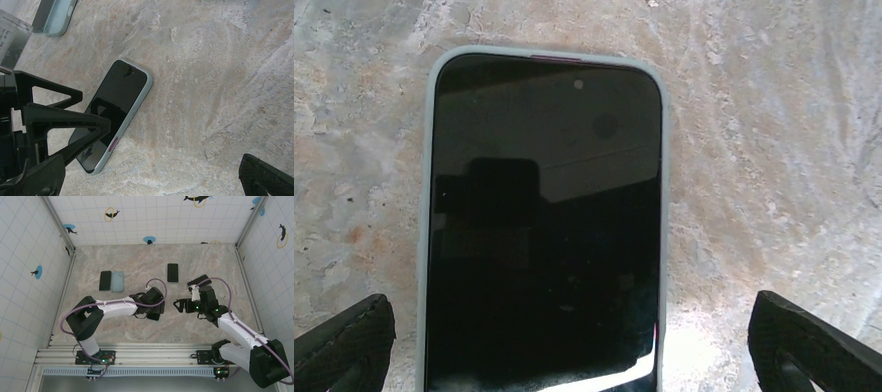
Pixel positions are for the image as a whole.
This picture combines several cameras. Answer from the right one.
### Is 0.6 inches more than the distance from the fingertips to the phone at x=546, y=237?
No.

